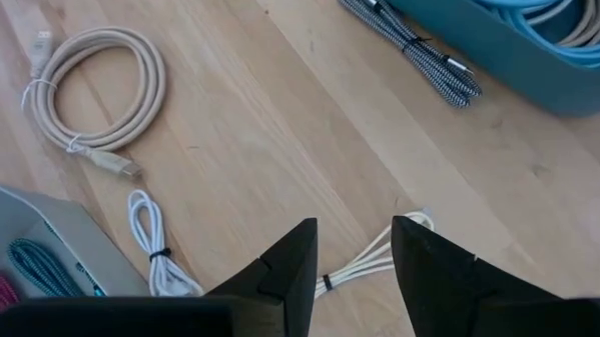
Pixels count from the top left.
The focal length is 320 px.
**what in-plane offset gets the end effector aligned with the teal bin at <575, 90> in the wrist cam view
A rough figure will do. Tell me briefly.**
Slide 16 centimeters to the right and 3 centimeters up.

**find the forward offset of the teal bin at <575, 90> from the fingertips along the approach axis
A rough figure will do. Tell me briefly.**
13 centimeters.

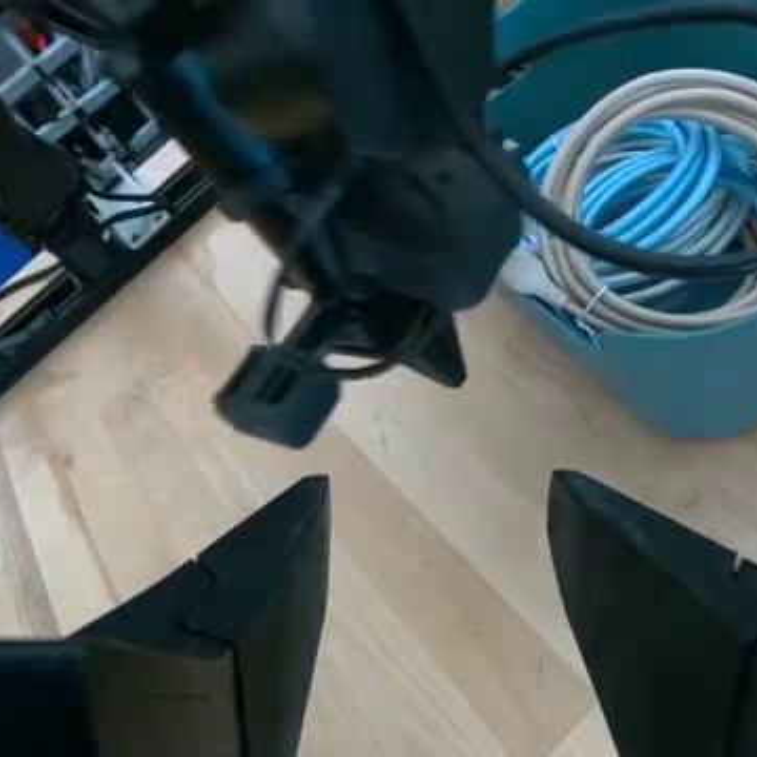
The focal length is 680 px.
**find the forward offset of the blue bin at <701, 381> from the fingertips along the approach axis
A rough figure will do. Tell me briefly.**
18 centimeters.

